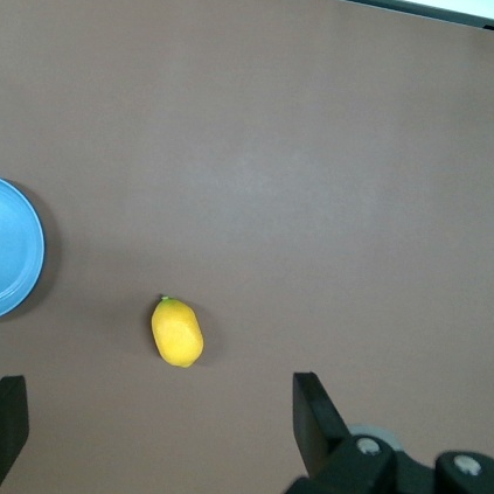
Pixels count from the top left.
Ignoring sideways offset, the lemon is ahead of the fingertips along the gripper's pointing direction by 38.0 cm.
